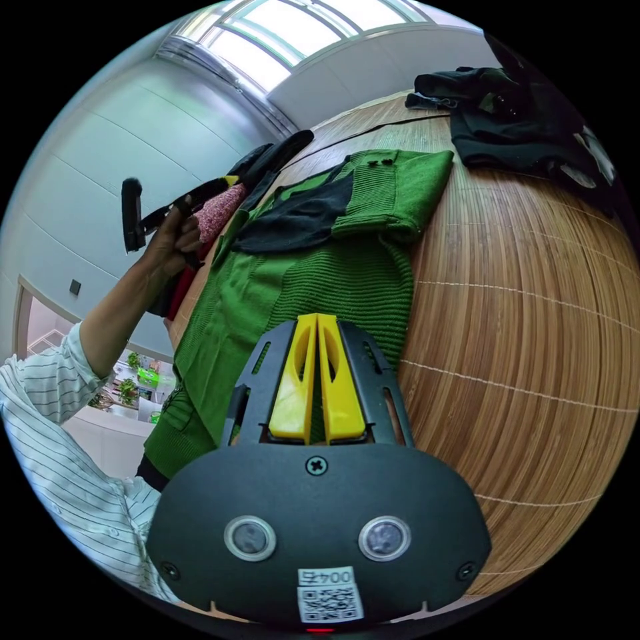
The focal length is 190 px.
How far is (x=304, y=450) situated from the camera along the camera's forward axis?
48 millimetres

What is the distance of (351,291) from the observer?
0.174m

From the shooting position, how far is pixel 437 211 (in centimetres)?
16.4

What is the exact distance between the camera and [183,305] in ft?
2.234

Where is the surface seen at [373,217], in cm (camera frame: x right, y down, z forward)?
(5.0, -10.7, 16.2)

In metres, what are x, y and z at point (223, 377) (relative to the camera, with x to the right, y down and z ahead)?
(-0.157, 0.080, 0.263)

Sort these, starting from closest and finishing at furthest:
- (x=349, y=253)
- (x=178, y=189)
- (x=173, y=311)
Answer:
1. (x=349, y=253)
2. (x=173, y=311)
3. (x=178, y=189)

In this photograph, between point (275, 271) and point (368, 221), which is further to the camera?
point (275, 271)

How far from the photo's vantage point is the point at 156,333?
4.218 ft

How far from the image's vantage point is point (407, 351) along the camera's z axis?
138 millimetres

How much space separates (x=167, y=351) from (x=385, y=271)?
1.972 metres

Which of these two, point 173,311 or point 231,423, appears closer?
point 231,423

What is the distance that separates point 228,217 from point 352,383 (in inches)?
41.90

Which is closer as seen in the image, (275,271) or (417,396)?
(417,396)

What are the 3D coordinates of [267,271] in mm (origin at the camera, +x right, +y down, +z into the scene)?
(-86, -85, 279)

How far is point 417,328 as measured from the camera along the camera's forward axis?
14.0cm

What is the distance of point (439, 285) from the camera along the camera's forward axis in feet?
0.459

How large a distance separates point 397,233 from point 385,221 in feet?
0.055

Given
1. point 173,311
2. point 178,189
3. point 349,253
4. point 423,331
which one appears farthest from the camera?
point 178,189

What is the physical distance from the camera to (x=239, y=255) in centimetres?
40.6

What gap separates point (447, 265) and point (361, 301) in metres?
0.088

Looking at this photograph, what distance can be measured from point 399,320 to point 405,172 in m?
0.220

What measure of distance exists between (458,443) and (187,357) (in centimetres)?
51.4
